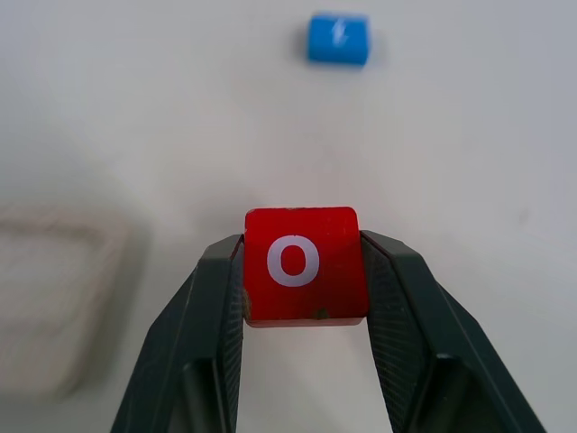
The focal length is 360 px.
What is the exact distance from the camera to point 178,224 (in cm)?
13.6

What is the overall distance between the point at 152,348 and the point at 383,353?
48mm

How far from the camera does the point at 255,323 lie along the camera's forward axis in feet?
0.308

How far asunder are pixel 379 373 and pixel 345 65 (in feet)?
0.488

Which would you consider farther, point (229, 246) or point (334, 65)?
point (334, 65)

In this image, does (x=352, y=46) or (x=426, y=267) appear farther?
(x=352, y=46)

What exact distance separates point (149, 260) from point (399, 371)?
0.094m

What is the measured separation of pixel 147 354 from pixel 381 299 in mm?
50

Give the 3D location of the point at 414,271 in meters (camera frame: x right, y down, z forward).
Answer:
(0.026, 0.011, 0.072)

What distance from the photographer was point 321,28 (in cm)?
17.2

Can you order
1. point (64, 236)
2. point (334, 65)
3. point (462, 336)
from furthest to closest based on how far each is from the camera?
point (334, 65)
point (64, 236)
point (462, 336)

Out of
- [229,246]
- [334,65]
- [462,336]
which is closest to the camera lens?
[462,336]

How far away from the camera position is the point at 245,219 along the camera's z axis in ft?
0.335

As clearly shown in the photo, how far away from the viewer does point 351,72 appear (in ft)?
0.583

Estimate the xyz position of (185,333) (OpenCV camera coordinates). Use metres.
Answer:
(-0.017, 0.020, 0.062)

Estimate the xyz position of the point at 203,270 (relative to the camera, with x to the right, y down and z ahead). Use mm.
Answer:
(-17, 11, 74)

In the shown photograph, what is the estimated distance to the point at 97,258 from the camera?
0.418ft

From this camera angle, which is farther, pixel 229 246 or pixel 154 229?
pixel 154 229

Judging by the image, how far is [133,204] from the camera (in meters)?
0.138

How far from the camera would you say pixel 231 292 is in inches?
2.81

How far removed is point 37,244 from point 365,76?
16.1cm

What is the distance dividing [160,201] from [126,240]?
1.9cm

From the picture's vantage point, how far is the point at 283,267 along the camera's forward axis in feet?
0.311
